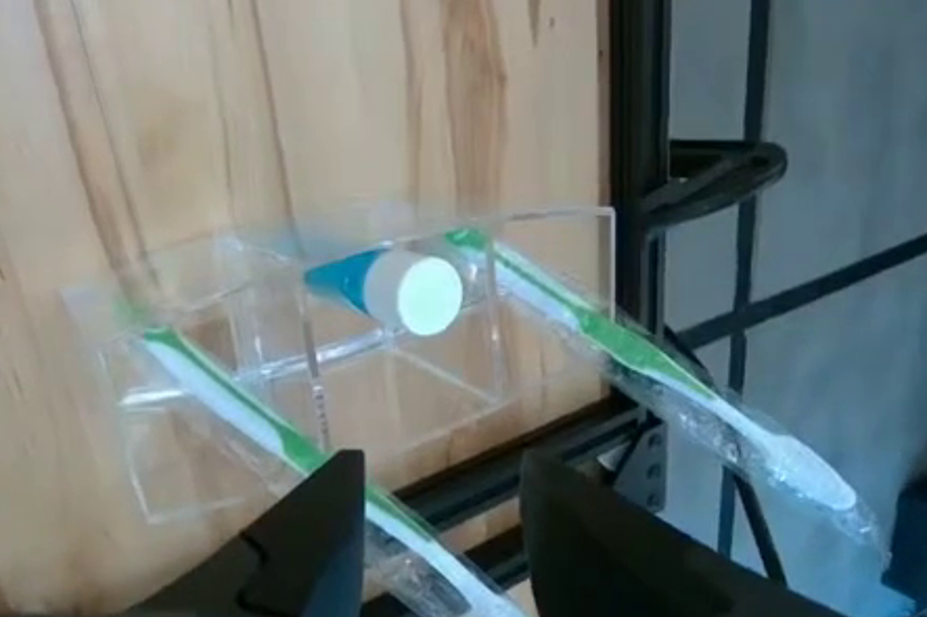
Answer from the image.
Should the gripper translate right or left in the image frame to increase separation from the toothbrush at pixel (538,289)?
left

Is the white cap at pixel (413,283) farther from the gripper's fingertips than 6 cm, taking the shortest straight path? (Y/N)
Y

